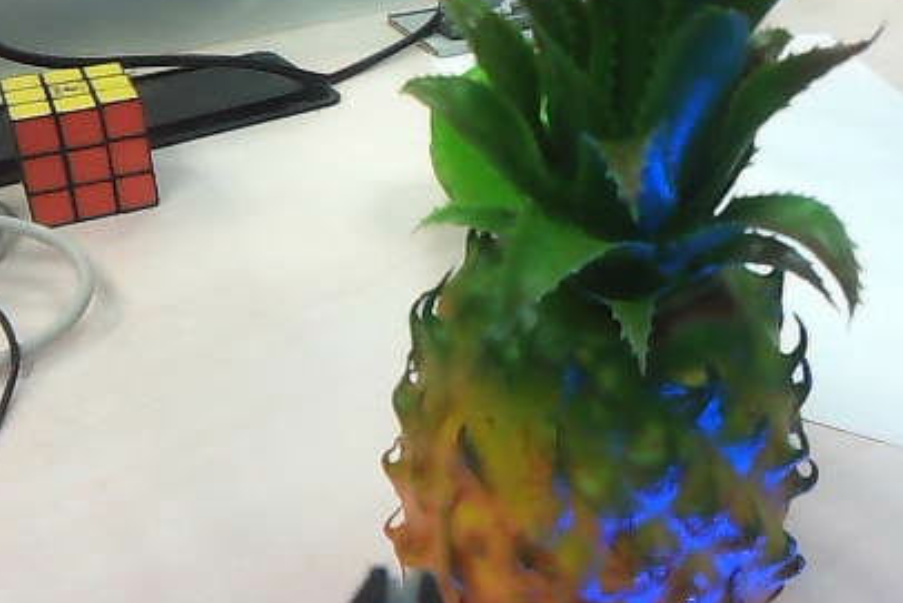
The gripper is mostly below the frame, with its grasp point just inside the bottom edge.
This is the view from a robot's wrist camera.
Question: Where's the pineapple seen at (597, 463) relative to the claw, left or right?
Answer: right

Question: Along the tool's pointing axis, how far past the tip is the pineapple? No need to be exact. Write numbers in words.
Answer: eight centimetres

